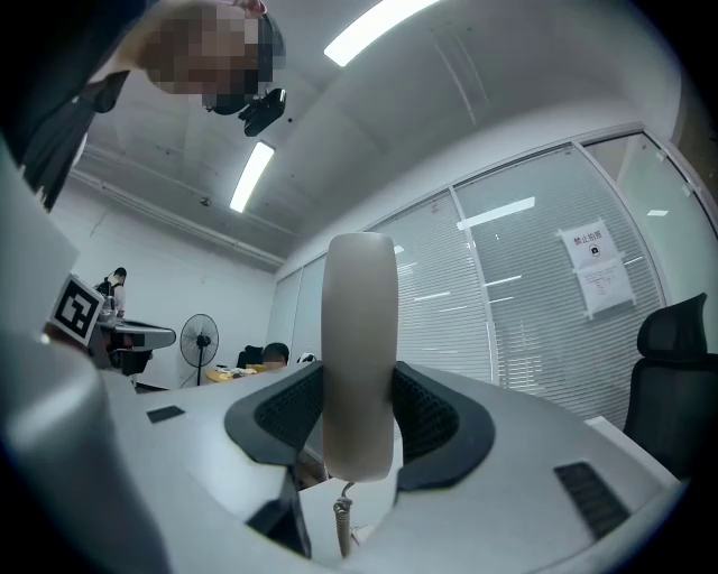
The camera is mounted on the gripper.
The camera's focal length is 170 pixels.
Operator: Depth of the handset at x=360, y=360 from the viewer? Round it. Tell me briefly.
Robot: 0.1 m or so.
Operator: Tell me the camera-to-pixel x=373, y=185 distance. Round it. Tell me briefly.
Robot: I'd estimate 1.8 m.
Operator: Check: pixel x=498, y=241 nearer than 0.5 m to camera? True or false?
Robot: False
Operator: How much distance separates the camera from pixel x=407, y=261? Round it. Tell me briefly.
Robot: Maybe 1.2 m.
